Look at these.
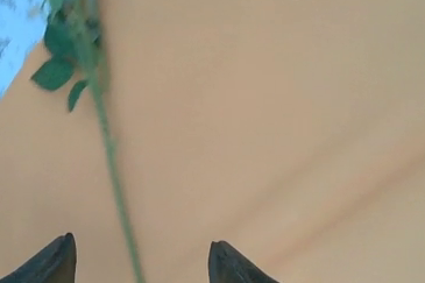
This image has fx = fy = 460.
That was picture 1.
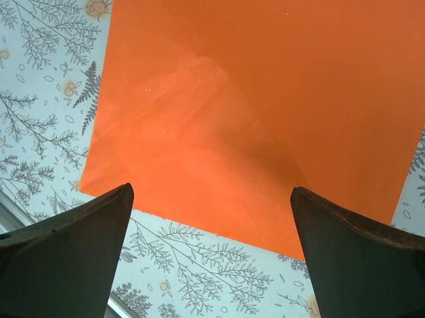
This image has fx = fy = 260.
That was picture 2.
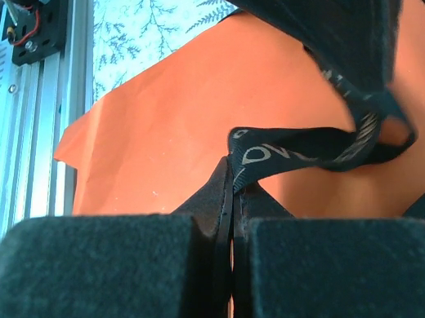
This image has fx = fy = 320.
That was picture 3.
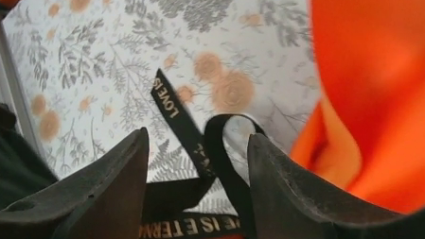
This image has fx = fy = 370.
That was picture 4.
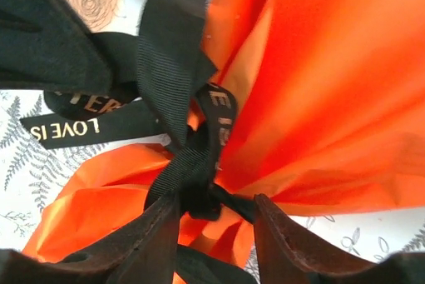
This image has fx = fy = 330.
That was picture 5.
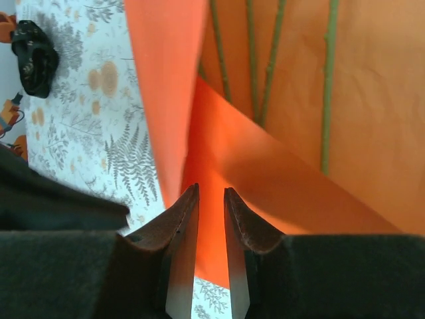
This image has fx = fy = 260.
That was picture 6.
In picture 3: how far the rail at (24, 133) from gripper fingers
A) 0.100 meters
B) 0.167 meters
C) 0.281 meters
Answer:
C)
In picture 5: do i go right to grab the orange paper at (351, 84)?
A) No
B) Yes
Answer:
B)
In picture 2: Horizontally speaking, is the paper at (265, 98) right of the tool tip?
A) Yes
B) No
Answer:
A)
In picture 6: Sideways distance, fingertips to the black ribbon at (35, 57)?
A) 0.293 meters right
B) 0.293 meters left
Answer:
B)
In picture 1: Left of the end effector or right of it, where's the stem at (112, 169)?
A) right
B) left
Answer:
B)
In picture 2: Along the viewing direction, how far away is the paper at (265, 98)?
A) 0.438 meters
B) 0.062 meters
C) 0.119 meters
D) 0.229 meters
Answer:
D)
